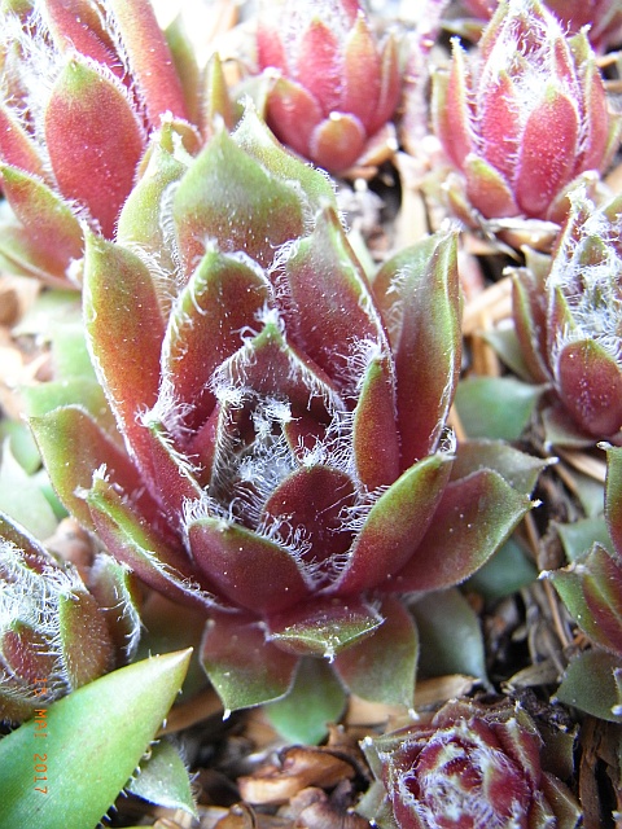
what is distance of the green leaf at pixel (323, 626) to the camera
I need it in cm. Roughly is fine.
12 cm
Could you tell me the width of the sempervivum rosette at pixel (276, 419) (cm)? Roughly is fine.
6 cm
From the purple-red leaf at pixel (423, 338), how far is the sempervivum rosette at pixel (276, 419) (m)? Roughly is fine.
0.02 m
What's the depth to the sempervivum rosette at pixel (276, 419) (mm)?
120 mm
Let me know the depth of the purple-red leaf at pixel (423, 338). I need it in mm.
124 mm
